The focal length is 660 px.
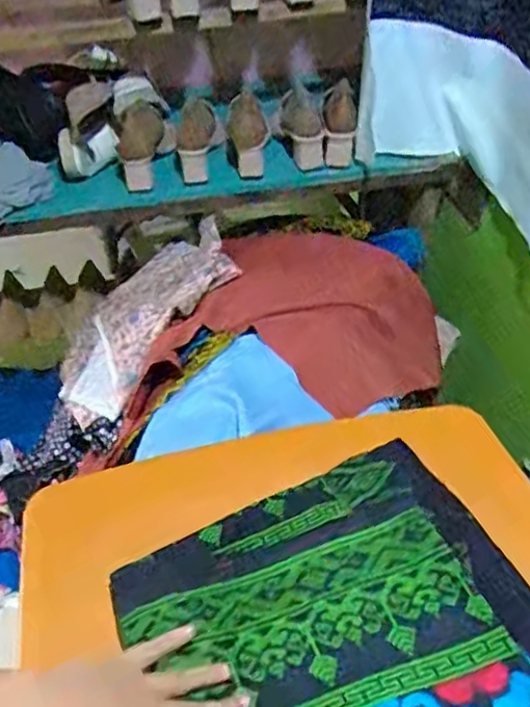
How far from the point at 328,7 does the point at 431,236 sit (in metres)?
0.468

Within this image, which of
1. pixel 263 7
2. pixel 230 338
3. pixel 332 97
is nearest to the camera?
pixel 230 338

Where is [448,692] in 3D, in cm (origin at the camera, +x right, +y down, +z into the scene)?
(13.2, 24.4, 47.3)

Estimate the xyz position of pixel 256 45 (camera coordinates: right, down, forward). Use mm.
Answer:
(-18, -596, 1286)

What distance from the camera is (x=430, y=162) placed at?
1.187m

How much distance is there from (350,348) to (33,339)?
0.816 meters

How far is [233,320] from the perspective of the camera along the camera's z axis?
0.980 metres

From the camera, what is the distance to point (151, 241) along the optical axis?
77.67 inches

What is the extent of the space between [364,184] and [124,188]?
1.418 feet

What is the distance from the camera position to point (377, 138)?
109.5 centimetres

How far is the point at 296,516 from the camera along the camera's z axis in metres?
0.573

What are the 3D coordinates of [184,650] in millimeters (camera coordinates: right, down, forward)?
(-59, 218, 480)

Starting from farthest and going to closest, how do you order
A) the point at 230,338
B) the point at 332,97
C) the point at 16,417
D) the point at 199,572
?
the point at 16,417, the point at 332,97, the point at 230,338, the point at 199,572

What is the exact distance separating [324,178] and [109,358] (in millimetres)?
509

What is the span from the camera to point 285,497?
0.591m

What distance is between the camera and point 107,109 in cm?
112.4

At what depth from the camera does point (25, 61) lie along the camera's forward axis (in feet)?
3.799

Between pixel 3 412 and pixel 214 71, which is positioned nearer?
pixel 214 71

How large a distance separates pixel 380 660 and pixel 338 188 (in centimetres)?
88.2

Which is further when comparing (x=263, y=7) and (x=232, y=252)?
(x=232, y=252)

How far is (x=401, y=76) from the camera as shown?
1.041m

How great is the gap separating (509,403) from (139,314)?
0.690m
